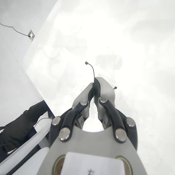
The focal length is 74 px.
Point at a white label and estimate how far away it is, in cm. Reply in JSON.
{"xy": [93, 163], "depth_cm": 4.4}
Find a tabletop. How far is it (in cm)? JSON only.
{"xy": [130, 49], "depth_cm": 18.1}
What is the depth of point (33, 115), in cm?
70.1
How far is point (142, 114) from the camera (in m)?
0.197
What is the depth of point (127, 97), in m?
0.203
